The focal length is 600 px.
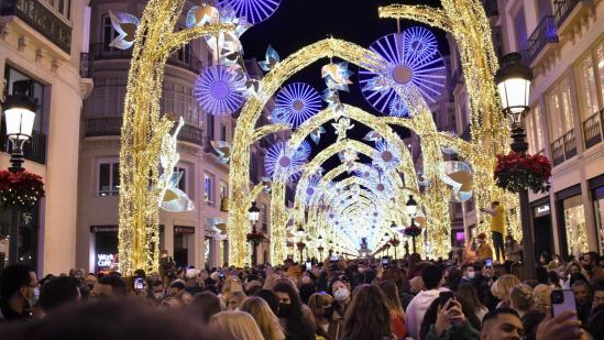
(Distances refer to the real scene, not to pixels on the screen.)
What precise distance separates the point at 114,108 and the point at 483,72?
951 inches

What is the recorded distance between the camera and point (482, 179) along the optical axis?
1627cm

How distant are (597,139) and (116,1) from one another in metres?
26.2

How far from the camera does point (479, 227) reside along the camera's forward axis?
16.8m

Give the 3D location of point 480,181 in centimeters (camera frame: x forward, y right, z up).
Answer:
(1642, 488, -30)

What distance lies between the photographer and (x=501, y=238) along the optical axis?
14361 millimetres

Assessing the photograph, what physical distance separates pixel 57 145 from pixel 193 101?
17.8m

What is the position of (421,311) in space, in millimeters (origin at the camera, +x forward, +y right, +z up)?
(6974, 1394, -1650)

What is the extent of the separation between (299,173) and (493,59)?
44.4 m

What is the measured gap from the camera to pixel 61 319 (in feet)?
3.03

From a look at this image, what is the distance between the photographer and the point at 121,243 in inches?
570

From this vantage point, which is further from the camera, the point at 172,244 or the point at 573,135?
the point at 172,244

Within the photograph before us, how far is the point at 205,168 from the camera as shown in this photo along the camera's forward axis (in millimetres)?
38780

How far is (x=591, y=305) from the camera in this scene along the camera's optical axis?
25.3 feet

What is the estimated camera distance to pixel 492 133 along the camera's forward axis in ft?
47.9

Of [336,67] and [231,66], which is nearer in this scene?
[231,66]

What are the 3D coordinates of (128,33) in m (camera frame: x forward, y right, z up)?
(17.12, -4.87, 3.83)

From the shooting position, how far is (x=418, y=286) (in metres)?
9.12

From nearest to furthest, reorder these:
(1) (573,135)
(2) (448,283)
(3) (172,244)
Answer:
(2) (448,283) < (1) (573,135) < (3) (172,244)

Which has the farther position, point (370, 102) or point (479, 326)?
point (370, 102)

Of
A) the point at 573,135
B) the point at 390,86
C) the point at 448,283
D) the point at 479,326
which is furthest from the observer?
the point at 390,86

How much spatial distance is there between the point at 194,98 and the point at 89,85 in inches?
546

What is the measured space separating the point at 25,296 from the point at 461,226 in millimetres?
54568
